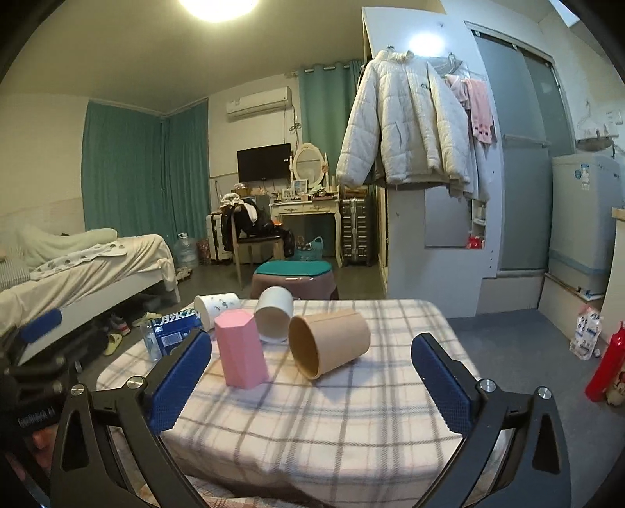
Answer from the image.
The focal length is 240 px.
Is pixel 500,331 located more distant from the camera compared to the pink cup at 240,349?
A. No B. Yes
B.

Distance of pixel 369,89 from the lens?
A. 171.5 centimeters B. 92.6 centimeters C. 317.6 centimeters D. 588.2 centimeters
B.

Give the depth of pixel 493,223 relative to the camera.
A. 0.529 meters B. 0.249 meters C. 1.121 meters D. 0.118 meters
C.

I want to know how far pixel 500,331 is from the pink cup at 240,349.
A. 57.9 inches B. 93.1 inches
A.

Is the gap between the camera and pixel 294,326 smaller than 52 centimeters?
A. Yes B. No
A.

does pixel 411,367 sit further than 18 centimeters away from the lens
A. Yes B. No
A.

